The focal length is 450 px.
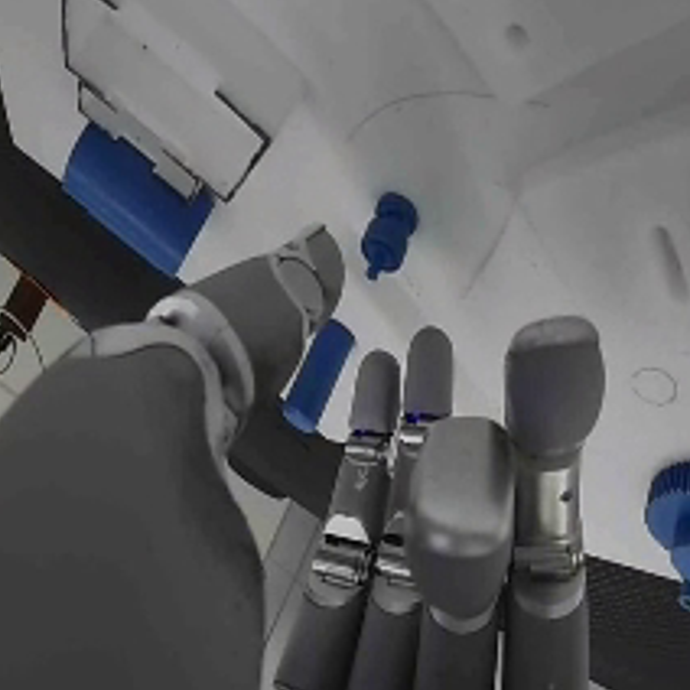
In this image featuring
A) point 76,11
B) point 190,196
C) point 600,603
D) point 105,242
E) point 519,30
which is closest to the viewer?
point 519,30

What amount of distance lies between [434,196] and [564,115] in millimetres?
43

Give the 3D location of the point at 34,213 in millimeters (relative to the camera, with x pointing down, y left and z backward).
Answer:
(-115, 286, -350)

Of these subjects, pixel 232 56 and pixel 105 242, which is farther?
pixel 105 242

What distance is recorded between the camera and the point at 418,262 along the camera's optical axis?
14.6 centimetres

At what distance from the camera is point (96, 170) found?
150 millimetres

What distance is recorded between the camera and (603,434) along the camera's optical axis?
0.155 meters

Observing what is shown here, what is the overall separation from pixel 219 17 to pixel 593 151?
0.090m

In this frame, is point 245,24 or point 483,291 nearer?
point 245,24

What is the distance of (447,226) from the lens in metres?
0.128

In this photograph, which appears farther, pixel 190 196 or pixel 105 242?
pixel 105 242

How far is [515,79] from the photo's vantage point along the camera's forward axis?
0.261 ft

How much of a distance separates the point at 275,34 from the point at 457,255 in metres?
0.071

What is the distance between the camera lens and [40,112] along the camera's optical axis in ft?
0.587

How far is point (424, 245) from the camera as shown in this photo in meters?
0.139

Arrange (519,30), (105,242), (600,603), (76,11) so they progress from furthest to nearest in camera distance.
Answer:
1. (105,242)
2. (600,603)
3. (76,11)
4. (519,30)

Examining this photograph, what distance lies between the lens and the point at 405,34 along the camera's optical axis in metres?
0.090

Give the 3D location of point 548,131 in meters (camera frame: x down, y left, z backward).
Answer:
(-0.038, -0.045, -0.090)

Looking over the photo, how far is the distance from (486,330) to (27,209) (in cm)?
41.9

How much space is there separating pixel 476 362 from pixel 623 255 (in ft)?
0.261

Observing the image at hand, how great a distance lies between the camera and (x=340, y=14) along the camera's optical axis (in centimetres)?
9.3

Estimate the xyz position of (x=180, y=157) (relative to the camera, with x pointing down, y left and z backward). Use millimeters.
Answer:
(-52, 52, -137)

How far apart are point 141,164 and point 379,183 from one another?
93mm
